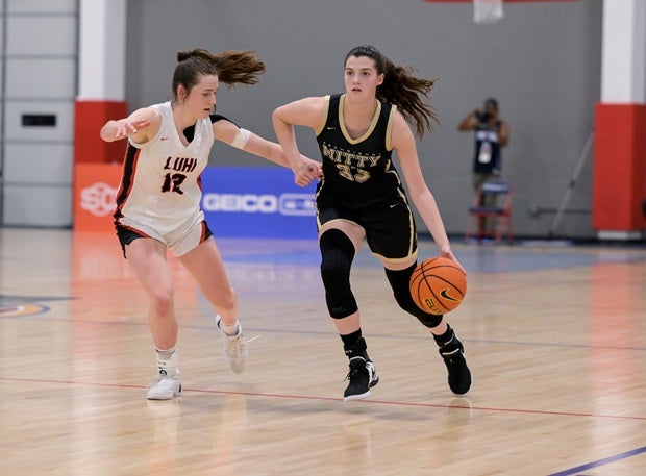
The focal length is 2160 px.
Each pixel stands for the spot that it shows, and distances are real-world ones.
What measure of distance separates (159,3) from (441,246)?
26968 mm

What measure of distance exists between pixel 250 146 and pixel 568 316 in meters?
5.94

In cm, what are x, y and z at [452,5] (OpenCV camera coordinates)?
(201, -360, 3348)

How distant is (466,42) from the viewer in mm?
33273

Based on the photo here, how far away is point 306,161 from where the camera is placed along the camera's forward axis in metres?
10.7

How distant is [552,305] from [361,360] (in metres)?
7.64

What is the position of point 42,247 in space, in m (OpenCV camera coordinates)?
(-3.66, 0.12, 28.19)

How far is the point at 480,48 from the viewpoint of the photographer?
33.1 m

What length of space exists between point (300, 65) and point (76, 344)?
72.0ft

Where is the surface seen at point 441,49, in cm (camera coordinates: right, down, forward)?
(184, -293, 3355)

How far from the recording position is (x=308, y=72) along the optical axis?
115ft

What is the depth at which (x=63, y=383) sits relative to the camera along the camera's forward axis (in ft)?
36.2

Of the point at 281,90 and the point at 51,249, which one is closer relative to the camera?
the point at 51,249

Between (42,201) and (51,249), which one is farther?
(42,201)

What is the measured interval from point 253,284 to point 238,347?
8894mm

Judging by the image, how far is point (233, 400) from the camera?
10398 mm

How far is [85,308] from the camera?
16.7 meters

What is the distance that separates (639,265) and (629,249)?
463 centimetres

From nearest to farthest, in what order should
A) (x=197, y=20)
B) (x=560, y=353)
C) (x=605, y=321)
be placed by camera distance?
1. (x=560, y=353)
2. (x=605, y=321)
3. (x=197, y=20)

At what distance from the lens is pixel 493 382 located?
11.4 metres

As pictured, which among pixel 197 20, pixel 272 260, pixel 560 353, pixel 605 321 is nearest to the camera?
pixel 560 353

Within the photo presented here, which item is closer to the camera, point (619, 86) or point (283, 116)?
point (283, 116)

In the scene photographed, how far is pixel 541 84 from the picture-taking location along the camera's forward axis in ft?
106
